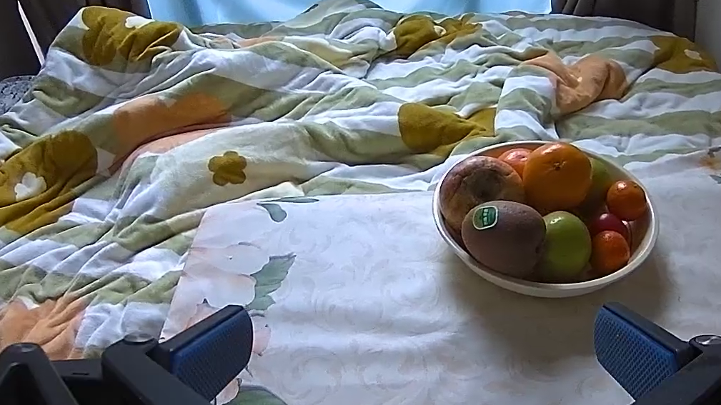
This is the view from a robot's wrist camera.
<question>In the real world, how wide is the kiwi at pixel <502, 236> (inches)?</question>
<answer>2.4 in</answer>
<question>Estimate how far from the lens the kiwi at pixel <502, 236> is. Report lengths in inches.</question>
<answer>14.7 in</answer>
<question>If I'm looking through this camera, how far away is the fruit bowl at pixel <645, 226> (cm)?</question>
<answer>43.4 cm</answer>
